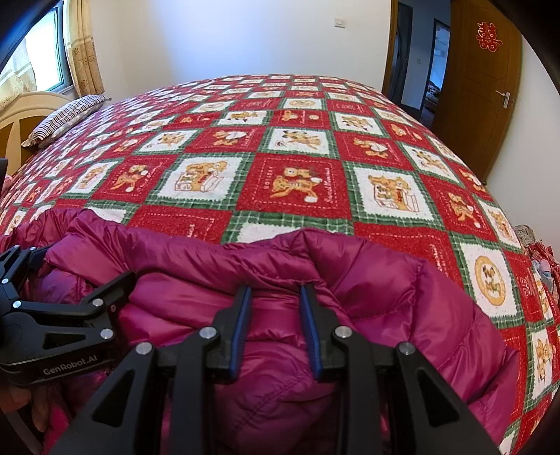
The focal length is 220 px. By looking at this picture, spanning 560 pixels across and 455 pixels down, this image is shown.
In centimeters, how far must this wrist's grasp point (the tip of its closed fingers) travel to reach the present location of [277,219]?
6.3

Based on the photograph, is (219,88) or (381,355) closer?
(381,355)

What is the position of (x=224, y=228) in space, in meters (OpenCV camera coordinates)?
(-0.037, -0.009, 0.159)

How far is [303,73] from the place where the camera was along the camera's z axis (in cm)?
134.6

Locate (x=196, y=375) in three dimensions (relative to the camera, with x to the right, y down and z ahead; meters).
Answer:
(-0.025, 0.043, 0.054)

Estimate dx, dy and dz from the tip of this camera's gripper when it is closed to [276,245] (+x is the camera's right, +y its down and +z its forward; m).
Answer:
(0.000, -0.034, 0.002)

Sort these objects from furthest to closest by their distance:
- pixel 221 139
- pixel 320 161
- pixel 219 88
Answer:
1. pixel 219 88
2. pixel 221 139
3. pixel 320 161

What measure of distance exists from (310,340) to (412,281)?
7.3 cm

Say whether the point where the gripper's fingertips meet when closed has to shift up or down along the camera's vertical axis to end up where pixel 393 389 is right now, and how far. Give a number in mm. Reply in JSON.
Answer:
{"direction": "down", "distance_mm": 19}

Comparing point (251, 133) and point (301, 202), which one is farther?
point (251, 133)

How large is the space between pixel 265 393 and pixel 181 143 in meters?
0.30

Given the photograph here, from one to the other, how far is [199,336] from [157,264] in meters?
0.07

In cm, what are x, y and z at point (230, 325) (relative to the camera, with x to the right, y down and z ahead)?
(-1.8, 3.6, 8.3)

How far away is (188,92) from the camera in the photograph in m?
0.56

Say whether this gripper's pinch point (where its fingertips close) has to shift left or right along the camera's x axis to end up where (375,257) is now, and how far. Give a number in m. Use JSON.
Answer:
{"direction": "right", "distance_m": 0.058}

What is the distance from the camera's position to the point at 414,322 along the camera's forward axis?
0.299ft

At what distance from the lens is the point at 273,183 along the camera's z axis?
19.5 cm

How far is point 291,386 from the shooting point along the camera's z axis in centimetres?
7.6

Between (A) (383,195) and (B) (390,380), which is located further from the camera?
(A) (383,195)

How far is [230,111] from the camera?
352 mm

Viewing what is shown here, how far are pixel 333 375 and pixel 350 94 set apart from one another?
25.24 inches

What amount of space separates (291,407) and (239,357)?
1.36 inches

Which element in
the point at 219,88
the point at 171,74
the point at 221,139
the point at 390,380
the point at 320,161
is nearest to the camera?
the point at 390,380

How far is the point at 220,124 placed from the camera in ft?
1.00

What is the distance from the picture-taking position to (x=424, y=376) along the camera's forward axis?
0.05m

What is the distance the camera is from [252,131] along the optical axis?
0.28m
